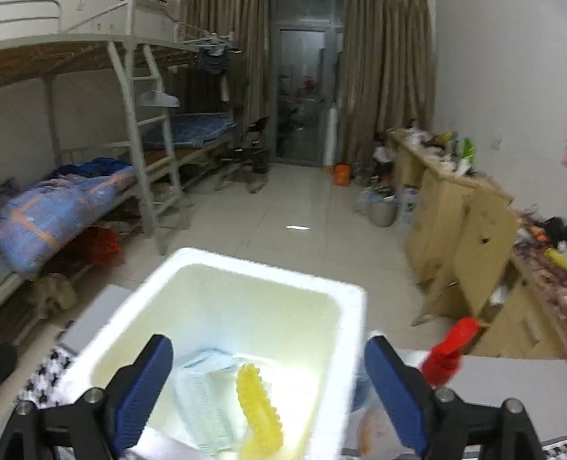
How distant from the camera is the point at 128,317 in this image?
0.565ft

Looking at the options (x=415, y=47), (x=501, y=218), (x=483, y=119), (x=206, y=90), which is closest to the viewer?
(x=501, y=218)

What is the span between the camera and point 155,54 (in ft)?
6.33

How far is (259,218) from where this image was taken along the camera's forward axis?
7.581ft

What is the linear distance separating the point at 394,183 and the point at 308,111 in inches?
63.96

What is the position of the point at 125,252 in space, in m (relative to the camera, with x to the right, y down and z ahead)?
(-1.141, 0.136, 1.766)

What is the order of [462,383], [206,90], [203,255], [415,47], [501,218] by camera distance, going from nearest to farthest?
[203,255], [462,383], [501,218], [415,47], [206,90]

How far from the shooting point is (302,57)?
10.213 feet

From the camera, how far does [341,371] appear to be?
0.15m

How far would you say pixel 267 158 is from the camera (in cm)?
328.0

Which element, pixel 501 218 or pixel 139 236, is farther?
pixel 139 236

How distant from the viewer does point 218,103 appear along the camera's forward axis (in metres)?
3.34

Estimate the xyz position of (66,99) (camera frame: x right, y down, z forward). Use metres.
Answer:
(-1.865, -1.239, 1.678)

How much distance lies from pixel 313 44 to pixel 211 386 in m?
3.83

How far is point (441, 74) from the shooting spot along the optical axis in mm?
2490

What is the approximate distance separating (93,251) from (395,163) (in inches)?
106.58

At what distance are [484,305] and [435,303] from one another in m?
0.56

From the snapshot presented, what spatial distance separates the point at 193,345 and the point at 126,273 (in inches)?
63.11

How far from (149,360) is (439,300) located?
1.56 meters

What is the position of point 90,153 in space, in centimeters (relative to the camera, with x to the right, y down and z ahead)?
(-170.4, -74.7, 197.5)

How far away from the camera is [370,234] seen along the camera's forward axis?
2.22m

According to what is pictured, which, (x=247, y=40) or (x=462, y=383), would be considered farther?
(x=247, y=40)
